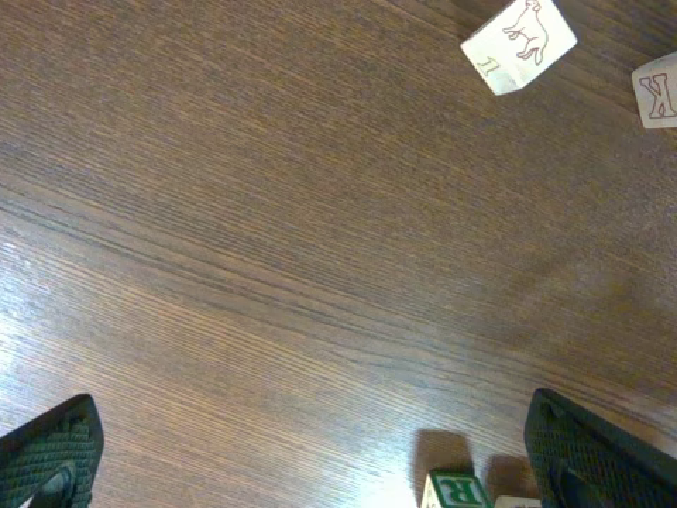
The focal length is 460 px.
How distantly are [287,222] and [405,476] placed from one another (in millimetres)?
167

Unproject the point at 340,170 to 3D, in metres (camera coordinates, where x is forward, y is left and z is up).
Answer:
(0.232, -0.001, 0.042)

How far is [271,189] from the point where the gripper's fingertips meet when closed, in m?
0.155

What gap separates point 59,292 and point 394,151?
0.628ft

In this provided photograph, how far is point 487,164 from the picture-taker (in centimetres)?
23.6

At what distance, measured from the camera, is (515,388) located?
0.264 metres

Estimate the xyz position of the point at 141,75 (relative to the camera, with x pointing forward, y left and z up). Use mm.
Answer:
(217, 96, 87)

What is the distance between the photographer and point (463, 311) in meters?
0.252

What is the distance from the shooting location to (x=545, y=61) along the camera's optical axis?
196 mm

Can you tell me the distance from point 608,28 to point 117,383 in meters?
0.313

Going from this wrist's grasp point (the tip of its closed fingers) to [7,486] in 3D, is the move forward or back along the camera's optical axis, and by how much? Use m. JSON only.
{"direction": "back", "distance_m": 0.031}

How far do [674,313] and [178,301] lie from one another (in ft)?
0.893

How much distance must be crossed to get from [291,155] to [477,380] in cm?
16.1

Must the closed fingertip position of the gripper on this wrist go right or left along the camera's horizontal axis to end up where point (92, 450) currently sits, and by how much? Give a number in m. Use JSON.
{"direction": "left", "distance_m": 0.044}

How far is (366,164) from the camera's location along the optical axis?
0.232m

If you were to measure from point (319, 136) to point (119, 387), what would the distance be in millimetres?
177

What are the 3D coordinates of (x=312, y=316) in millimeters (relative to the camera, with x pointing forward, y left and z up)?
(248, 14, -34)

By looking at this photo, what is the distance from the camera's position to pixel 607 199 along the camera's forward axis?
0.797 feet

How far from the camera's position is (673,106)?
211 mm

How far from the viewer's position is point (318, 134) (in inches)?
8.97

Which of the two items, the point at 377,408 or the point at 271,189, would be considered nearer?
the point at 271,189

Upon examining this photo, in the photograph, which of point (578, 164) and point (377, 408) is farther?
point (377, 408)

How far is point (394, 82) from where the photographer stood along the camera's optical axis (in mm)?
224

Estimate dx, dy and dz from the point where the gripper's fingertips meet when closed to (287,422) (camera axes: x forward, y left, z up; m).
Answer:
(0.166, 0.024, -0.063)
